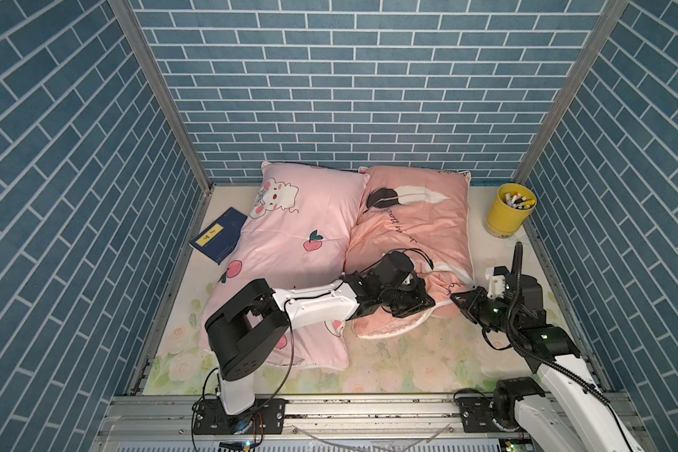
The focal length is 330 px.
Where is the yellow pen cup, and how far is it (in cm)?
(512, 205), 99.0 cm
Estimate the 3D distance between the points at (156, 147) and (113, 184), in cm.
23.5
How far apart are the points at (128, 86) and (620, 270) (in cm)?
131.5
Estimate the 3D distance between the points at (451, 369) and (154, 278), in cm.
85.8
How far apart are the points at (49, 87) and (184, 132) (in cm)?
46.2
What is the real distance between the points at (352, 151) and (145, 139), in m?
0.629
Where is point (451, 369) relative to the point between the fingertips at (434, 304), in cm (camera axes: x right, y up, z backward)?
4.8, -17.2, -2.1
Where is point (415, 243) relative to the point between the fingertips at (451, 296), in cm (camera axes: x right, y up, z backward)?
-6.2, 11.9, -13.0
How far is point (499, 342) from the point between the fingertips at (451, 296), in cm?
20.4
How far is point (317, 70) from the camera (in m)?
0.927
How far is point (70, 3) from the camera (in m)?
0.661
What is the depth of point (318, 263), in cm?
88.9
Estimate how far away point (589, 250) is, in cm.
90.2
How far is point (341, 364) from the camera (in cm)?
79.9
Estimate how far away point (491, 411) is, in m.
0.748
